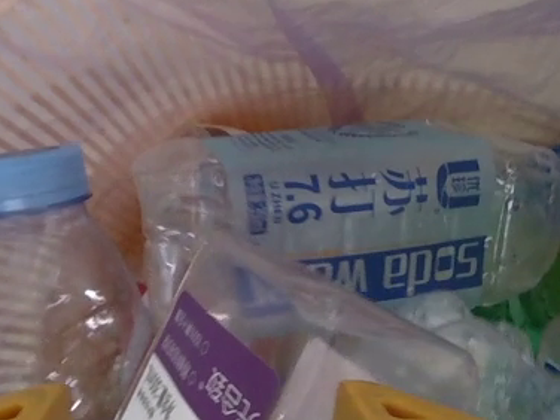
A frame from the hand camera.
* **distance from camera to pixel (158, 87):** 0.186m
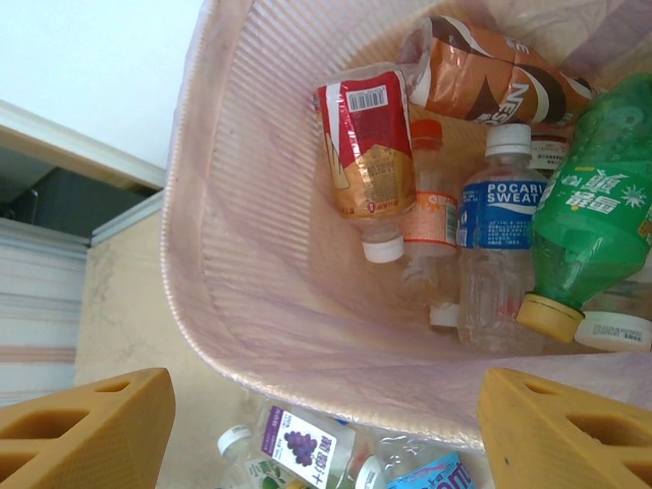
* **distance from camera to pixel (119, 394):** 0.076m
